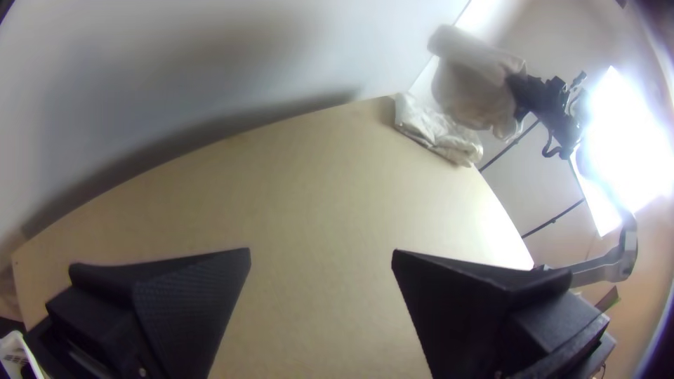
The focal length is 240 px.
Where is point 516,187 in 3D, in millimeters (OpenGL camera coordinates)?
(1560, 52, -1459)

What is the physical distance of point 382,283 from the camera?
1.272ft

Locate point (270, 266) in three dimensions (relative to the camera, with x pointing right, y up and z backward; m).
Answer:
(-0.074, -0.108, -0.348)

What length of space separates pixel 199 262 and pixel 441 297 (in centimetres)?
7.8

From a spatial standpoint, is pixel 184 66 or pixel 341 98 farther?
pixel 341 98

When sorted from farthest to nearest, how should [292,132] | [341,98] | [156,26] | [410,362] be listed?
[341,98] > [292,132] > [410,362] > [156,26]

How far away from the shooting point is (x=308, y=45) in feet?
1.600

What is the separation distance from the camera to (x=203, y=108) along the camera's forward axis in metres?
0.459

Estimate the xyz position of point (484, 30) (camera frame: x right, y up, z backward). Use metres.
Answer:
(0.888, 0.883, -0.848)

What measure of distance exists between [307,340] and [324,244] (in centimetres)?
15.7

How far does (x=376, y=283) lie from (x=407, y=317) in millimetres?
89

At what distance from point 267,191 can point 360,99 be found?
2.003 ft

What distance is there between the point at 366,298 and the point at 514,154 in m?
1.793

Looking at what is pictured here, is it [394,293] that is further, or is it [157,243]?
[394,293]

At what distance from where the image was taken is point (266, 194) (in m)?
0.403

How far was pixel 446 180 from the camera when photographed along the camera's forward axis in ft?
1.897

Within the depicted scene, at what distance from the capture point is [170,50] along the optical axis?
0.964 ft

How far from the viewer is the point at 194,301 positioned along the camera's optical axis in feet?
0.202

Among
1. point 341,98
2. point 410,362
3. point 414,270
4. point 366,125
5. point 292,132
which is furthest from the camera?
point 341,98

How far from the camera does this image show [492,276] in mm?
52

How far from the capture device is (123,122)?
1.089 feet

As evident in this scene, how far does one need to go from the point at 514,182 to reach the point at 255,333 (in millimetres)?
2025

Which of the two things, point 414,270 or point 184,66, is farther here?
point 184,66
